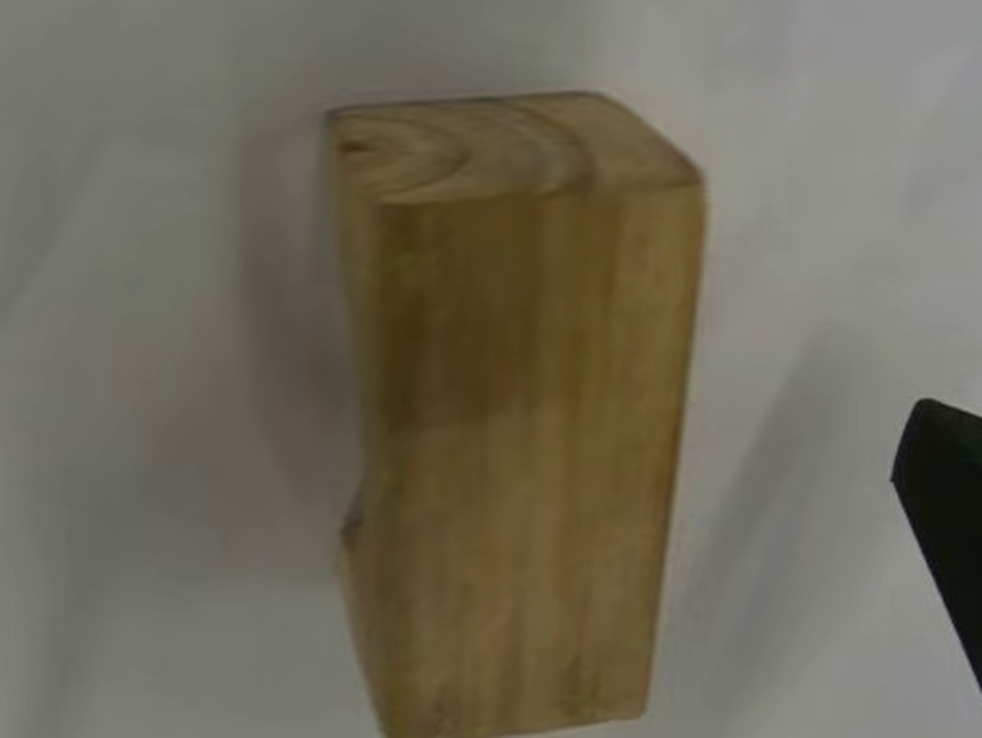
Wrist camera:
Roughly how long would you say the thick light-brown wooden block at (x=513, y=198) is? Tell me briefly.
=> Roughly 6.5 cm.
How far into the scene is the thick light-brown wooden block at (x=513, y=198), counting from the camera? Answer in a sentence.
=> I'd say 10.4 cm.
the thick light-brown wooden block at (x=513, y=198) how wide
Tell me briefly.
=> Around 3.0 cm across.
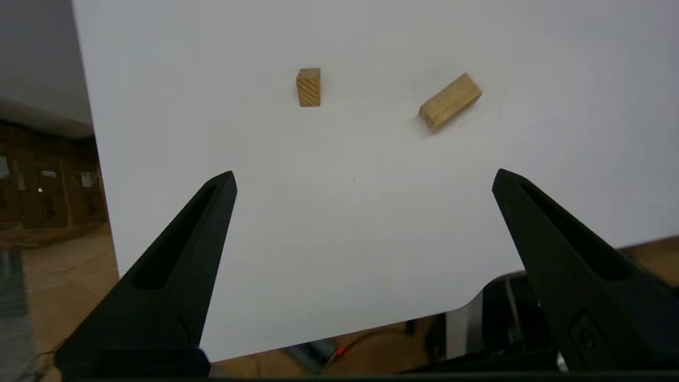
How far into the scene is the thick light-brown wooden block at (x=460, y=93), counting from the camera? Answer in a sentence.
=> I'd say 36.1 cm.
